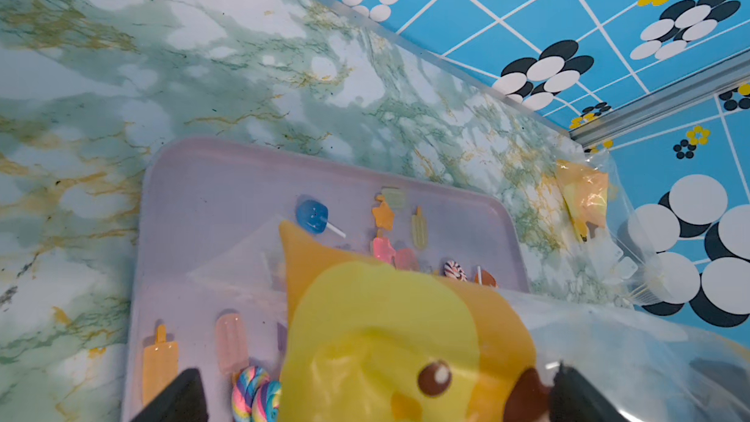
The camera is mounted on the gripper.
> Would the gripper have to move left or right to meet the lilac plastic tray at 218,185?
left
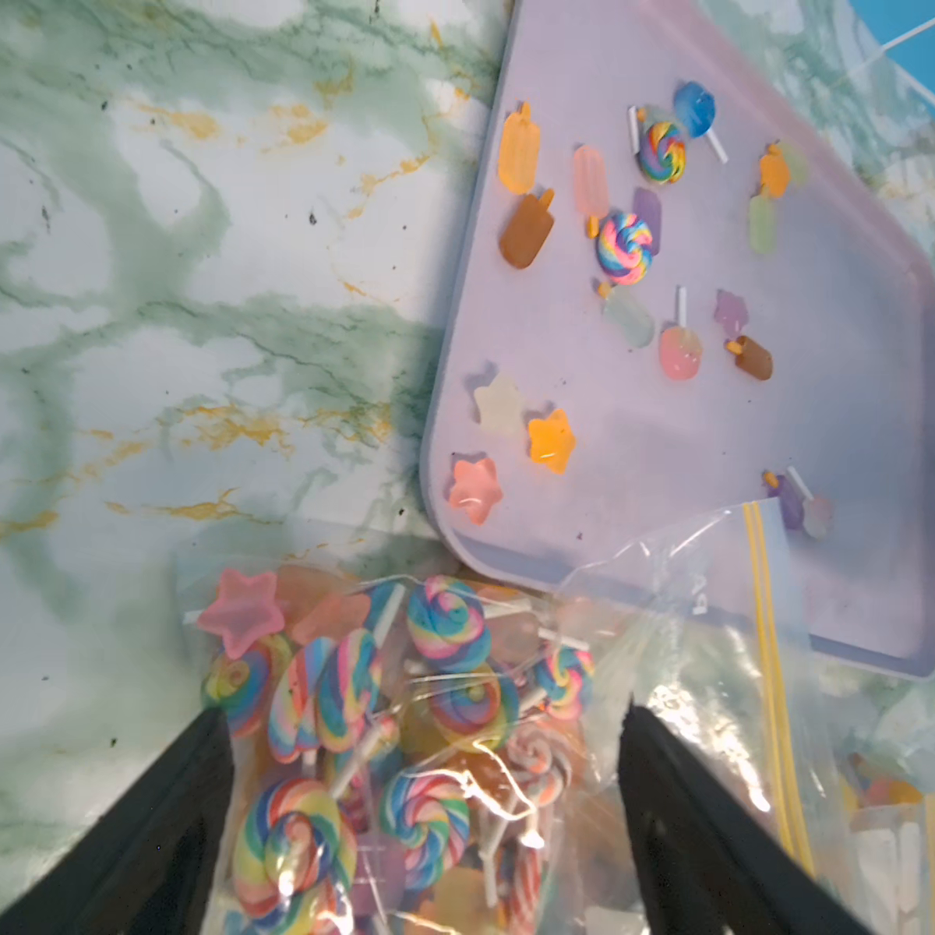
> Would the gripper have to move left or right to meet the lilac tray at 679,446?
right
